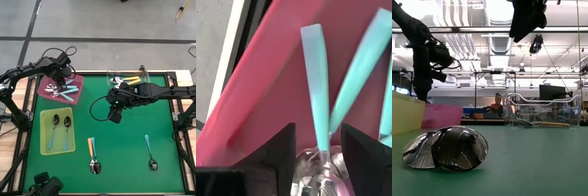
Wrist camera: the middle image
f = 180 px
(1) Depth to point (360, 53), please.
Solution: Around 14.3 cm.
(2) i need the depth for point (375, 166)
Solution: I'd estimate 6.3 cm.
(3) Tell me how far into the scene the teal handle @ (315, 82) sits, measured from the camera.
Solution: Maybe 15.5 cm.
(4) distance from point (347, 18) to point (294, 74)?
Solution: approx 6.8 cm
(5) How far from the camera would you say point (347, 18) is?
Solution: About 14.8 cm from the camera.
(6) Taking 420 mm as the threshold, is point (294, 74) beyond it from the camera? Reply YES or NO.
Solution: NO
